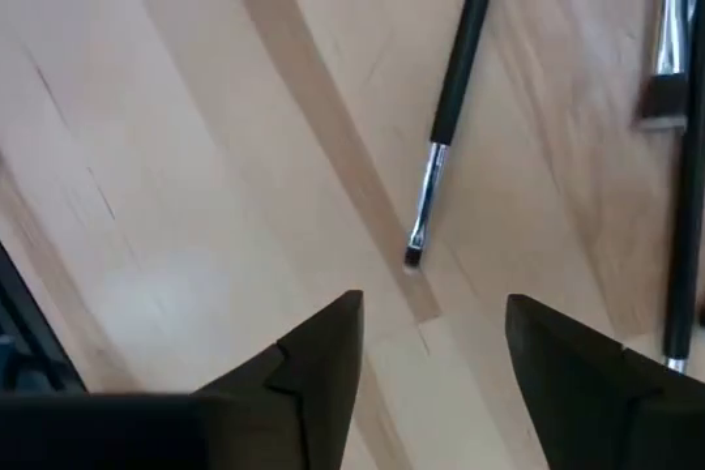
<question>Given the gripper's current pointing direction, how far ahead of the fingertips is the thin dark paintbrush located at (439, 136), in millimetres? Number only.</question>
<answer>24</answer>
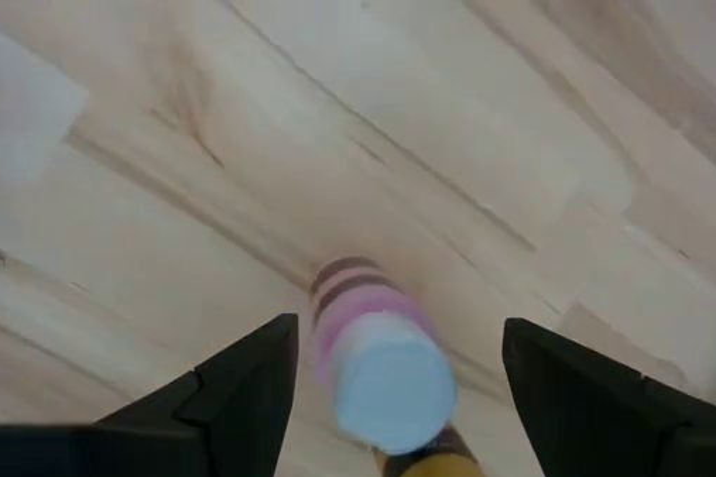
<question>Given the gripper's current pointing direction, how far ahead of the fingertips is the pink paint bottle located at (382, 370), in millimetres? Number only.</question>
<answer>7</answer>
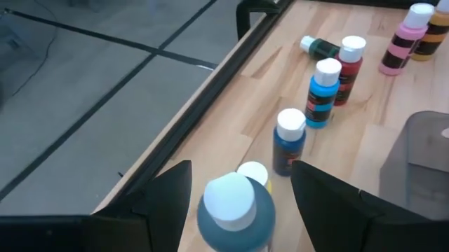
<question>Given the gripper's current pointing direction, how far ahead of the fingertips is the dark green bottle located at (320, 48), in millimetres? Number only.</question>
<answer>310</answer>
